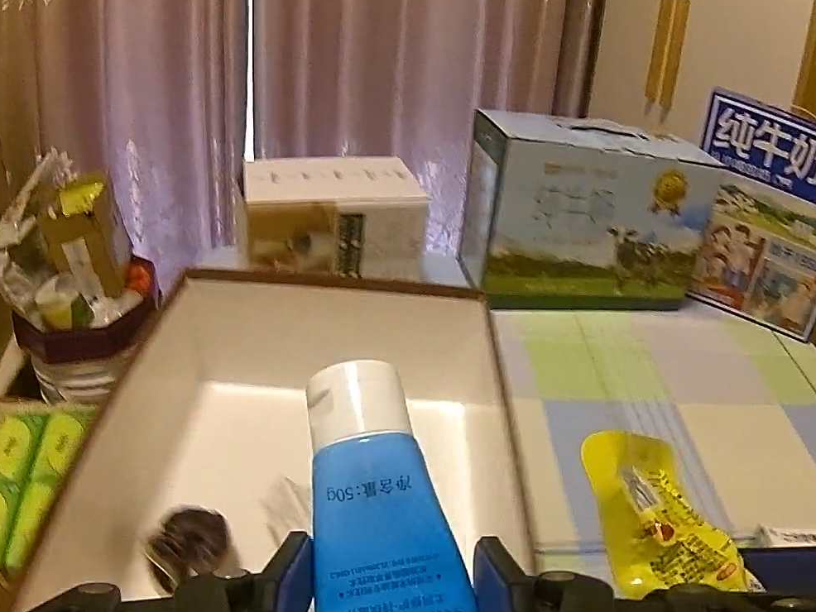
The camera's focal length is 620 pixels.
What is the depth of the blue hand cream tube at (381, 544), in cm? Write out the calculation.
Physical span ≈ 3.1 cm
Endpoints: (314, 556), (452, 532)
Span in the image = √((452 − 314)² + (556 − 532)²) = 140 px
Distance = focal length × physical span ÷ span in the image = 620 × 3.1 ÷ 140 = 13.7 cm
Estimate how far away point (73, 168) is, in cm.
136.2
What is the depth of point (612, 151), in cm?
54.9
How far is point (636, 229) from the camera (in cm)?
60.8
